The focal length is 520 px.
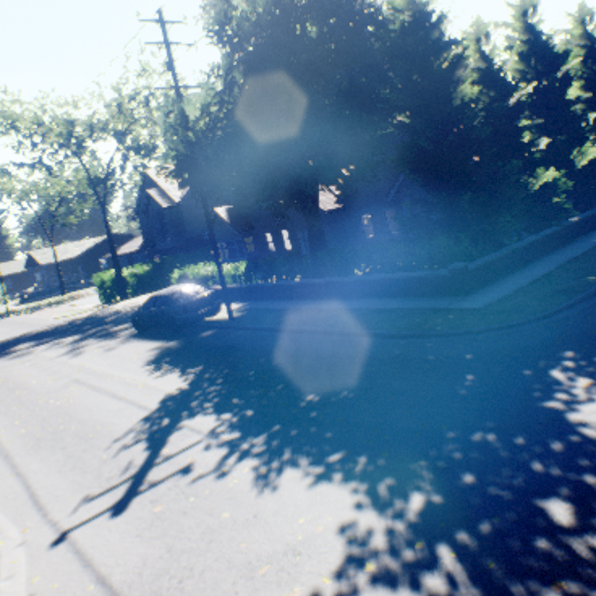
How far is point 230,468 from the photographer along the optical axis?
8.31 metres

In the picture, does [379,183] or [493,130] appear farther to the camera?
[379,183]

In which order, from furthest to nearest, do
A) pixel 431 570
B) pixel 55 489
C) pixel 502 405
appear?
pixel 55 489 → pixel 502 405 → pixel 431 570

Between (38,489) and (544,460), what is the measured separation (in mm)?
7855

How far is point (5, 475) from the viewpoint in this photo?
1026cm

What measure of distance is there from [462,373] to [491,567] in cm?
487

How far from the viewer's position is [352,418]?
9.01 m

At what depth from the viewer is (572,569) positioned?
4.94 metres

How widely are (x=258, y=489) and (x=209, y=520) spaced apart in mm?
758

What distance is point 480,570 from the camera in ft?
17.0

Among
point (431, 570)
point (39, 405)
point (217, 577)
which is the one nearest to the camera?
point (431, 570)

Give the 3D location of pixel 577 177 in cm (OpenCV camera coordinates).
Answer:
(1196, -526, 2172)

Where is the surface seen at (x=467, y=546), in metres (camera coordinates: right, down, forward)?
(1.63, 2.33, 5.51)

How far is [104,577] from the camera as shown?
6462mm

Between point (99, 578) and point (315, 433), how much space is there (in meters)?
3.59

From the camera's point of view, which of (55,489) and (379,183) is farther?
(379,183)

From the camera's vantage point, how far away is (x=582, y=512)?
5.58 meters

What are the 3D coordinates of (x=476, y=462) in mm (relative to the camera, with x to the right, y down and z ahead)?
(2213, 1954, 6879)

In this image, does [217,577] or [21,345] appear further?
[21,345]

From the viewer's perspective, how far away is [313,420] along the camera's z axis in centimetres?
933

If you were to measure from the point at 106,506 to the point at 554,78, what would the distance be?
74.5ft

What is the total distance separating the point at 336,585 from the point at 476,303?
991 cm

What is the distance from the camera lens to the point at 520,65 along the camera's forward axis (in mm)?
22024
